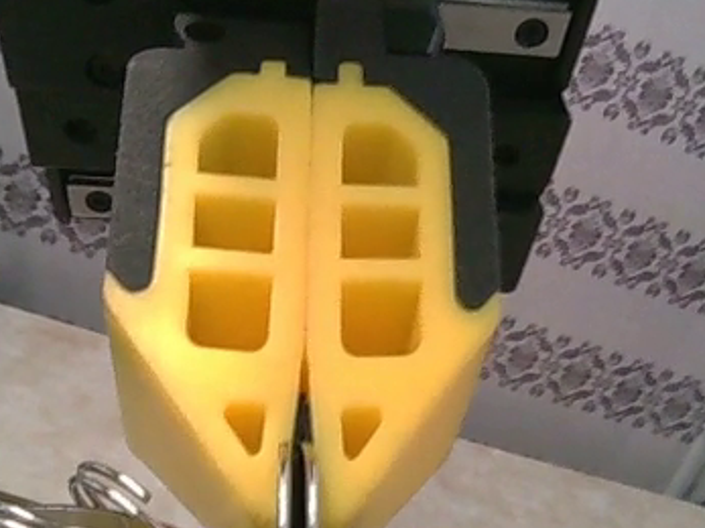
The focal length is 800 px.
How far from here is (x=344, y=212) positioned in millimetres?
107

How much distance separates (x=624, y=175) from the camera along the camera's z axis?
0.722 meters

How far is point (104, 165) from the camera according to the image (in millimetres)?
149

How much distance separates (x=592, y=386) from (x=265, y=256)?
74.6 cm

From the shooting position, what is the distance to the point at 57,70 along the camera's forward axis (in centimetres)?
13.2

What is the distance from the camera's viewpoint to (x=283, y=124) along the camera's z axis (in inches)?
4.35

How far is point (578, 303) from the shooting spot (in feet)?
2.501

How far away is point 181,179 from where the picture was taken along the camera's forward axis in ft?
0.344

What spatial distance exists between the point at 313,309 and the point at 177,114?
3.4cm

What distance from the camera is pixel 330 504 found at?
90mm

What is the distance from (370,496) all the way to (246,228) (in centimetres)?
3.9

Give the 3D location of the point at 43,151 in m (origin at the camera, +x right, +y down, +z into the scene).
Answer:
(-0.057, -0.021, 0.146)

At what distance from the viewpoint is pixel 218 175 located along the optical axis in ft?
0.370

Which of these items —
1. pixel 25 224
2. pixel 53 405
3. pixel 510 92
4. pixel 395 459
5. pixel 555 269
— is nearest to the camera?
pixel 395 459

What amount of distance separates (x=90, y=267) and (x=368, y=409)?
2.081 feet

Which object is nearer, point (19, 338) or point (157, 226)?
point (157, 226)

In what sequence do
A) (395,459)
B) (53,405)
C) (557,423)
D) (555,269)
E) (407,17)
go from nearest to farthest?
(395,459) → (407,17) → (53,405) → (555,269) → (557,423)

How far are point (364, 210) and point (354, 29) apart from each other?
0.101 ft

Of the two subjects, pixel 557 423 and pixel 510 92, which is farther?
pixel 557 423

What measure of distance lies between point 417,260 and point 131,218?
3.7 cm

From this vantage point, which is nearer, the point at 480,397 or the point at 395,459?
the point at 395,459

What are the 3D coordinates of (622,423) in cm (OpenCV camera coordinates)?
(27.3, 16.2, 81.5)

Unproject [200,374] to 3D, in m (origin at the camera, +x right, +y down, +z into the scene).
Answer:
(-0.018, 0.013, 0.095)
